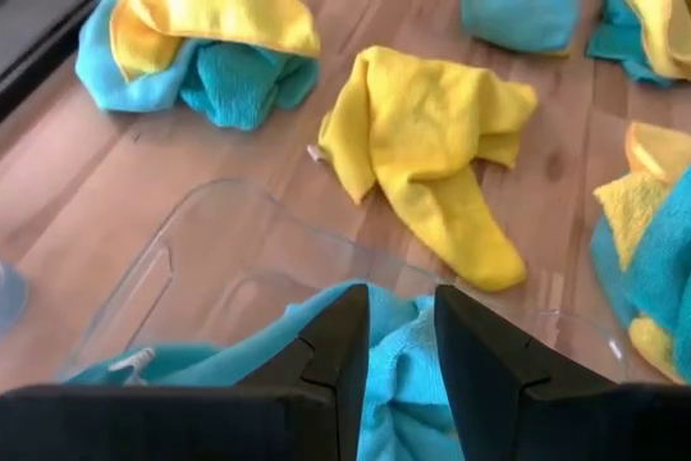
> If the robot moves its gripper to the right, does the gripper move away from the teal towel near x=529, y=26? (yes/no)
no
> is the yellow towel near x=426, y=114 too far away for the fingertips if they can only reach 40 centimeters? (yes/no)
no
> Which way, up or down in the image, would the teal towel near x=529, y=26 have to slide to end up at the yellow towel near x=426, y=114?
down
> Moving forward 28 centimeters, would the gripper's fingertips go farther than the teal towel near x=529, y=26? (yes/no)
no
